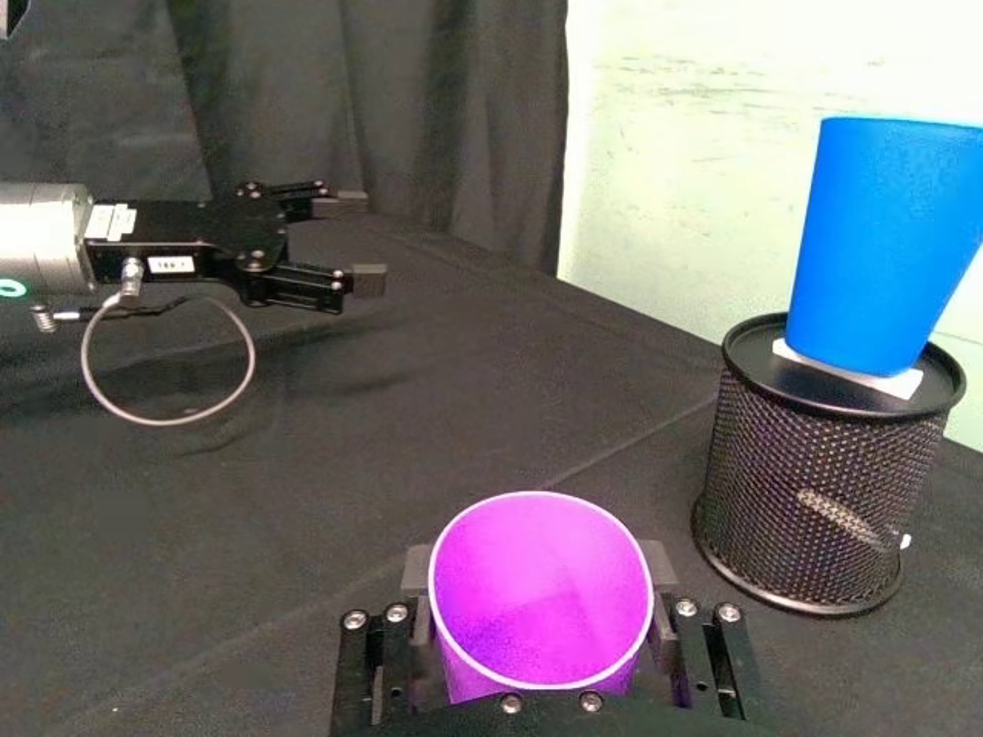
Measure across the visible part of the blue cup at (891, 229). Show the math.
Actual size ≈ 8.8 cm
Endpoints: (860, 381), (914, 118)
Apparent size = sqrt((914 - 860)^2 + (381 - 118)^2) = 268 px
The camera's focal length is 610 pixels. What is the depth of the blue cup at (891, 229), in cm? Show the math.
Depth = focal length * actual size / apparent size = 610 * 8.8 / 268 = 20.0 cm
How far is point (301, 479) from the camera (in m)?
0.323
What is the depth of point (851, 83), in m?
0.600
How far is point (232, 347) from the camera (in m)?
0.463
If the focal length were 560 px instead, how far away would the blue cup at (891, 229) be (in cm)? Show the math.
Depth = focal length * actual size / apparent size = 560 * 8.8 / 268 = 18.4 cm
